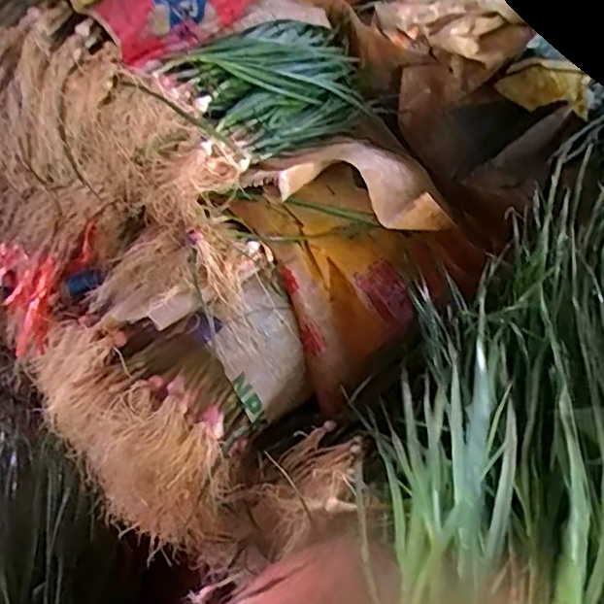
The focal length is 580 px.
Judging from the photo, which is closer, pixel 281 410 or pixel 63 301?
pixel 281 410

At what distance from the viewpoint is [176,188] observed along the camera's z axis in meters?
0.679

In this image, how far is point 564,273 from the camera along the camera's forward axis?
0.608 metres

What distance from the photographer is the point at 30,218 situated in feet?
2.433

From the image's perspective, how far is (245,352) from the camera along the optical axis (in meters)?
0.608

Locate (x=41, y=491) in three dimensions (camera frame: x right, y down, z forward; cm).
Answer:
(-30.2, 22.0, 67.5)

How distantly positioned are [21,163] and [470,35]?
73.7 centimetres

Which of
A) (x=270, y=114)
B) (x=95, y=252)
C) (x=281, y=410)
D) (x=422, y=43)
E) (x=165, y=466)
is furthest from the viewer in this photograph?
(x=422, y=43)

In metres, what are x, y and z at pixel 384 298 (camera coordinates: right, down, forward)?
(0.100, -0.004, 0.713)

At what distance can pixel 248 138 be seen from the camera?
80.6cm

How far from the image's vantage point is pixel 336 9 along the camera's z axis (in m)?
1.234

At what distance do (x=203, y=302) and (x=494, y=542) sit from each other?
1.163 feet

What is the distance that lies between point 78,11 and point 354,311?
20.14 inches

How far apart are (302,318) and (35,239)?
377 mm

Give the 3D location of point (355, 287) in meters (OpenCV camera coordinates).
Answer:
(0.065, -0.017, 0.699)

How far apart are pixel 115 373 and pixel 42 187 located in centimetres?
25.8

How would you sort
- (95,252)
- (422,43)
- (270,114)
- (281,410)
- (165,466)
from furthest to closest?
(422,43) > (270,114) > (95,252) > (281,410) > (165,466)

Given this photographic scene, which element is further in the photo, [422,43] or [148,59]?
[422,43]

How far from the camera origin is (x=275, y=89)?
0.877 meters

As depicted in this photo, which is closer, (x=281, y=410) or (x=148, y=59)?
(x=281, y=410)

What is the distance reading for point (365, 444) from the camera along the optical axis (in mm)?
577

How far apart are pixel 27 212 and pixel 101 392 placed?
0.286 meters

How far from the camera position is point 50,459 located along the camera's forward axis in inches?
27.87
